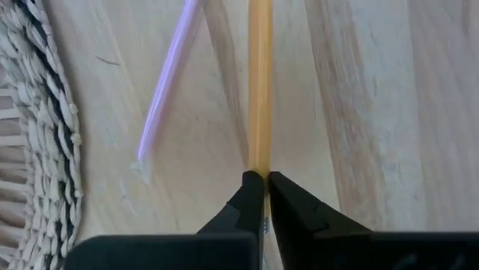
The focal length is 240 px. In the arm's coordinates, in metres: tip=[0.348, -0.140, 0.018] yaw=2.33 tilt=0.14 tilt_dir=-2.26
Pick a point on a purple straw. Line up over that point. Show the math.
Purple straw: at (185, 22)
Where the gripper would land: (261, 163)
Offset right in the picture: about -0.038 m
Offset up in the picture: about 0.072 m
Picture right, in the arm's axes = (cos(yaw), sin(yaw)) = (cos(2.33), sin(2.33)) = (-0.688, 0.725)
Picture up, in the arm's axes = (-sin(yaw), cos(yaw)) = (-0.725, -0.688)
Move = offset right * picture right + offset up * picture up = -0.038 * (-0.688, 0.725) + 0.072 * (-0.725, -0.688) = (-0.026, -0.077) m
New position = tip + move = (0.348, -0.140) + (-0.026, -0.077) = (0.322, -0.217) m
Length of the move = sqrt((-0.026)^2 + (-0.077)^2) = 0.081 m
Lined up already (within 0.02 m)? 0.081 >= 0.02, so no
